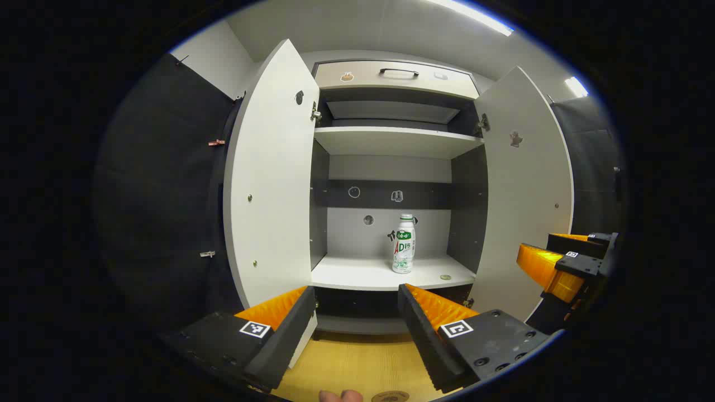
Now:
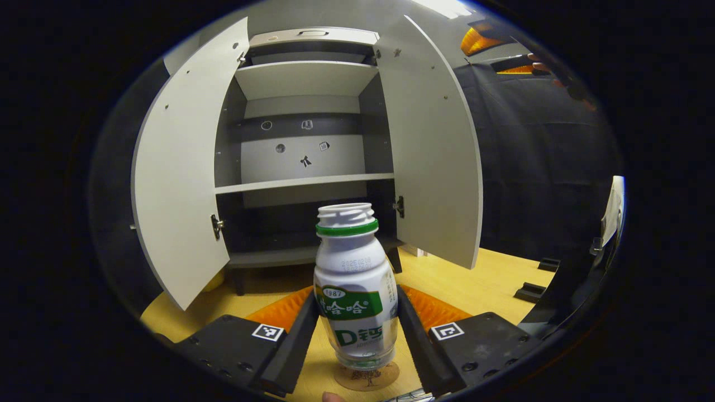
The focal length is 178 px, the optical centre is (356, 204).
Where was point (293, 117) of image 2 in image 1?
[382, 185]
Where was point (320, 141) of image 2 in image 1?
[409, 216]
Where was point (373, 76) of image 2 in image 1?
[475, 147]
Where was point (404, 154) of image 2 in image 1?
[488, 272]
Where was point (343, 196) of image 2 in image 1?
hidden
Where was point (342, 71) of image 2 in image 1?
[441, 142]
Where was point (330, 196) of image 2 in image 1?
hidden
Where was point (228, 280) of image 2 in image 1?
hidden
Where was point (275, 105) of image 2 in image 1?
[361, 167]
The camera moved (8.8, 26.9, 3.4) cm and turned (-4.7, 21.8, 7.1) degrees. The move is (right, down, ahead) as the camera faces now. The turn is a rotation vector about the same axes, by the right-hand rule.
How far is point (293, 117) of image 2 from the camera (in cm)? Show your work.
Match in image 1: (382, 185)
Lens distortion: too large to triangulate
Depth by eye ~ 61.7 cm
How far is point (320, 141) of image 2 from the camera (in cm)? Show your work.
Match in image 1: (409, 216)
Lens distortion: too large to triangulate
Depth by eye ~ 66.5 cm
